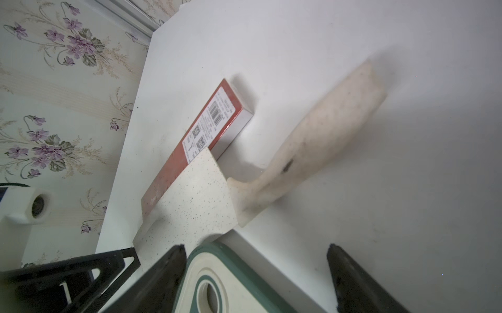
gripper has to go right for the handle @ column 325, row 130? yep
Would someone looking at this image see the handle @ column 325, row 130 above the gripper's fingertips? Yep.
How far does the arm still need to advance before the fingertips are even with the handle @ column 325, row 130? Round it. Something like 4 centimetres.
